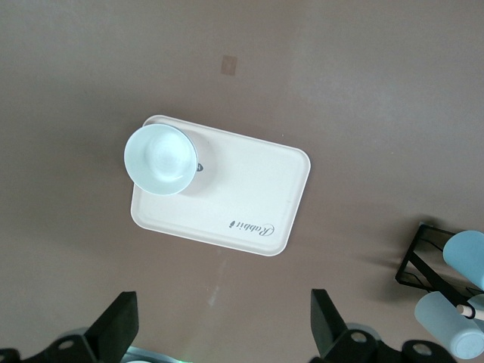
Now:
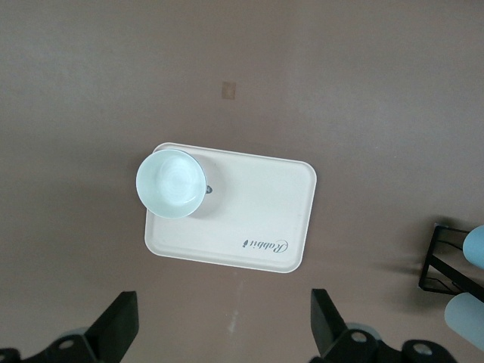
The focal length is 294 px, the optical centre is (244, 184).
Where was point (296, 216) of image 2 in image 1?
[285, 202]
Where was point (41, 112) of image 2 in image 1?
[23, 67]
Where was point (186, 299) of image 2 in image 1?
[169, 271]
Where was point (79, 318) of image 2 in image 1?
[61, 281]
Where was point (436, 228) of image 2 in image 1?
[421, 226]
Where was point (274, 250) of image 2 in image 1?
[260, 233]
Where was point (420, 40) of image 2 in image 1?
[438, 32]
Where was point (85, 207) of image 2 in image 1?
[70, 173]
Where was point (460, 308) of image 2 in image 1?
[430, 305]
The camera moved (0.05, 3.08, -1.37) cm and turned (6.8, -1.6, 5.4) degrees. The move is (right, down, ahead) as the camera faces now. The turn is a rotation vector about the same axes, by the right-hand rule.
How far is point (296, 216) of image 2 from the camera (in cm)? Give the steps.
In image 1: (285, 202)
Lens distortion: small
Without the rotation = (285, 202) rotated by (-6.8, 1.6, -5.4) degrees = (297, 233)
Shift in y = 233 − 216 = 17 px
Pixels from centre = 233 − 184 = 49 px
Depth = (focal length × move down − pixels from centre × move ahead) / shift = (294 × 3.08 − 49 × (-1.37)) / 17 = (905.52 − (-67.13)) / 17 = 972.65 / 17 = 57.2 cm
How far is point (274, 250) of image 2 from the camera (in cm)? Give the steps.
In image 1: (260, 233)
Lens distortion: small
Without the rotation = (260, 233) rotated by (-6.8, 1.6, -5.4) degrees = (275, 268)
Shift in y = 268 − 250 = 18 px
Pixels from centre = 268 − 184 = 84 px
Depth = (focal length × move down − pixels from centre × move ahead) / shift = (294 × 3.08 − 84 × (-1.37)) / 18 = (905.52 − (-115.08)) / 18 = 1020.6 / 18 = 56.7 cm
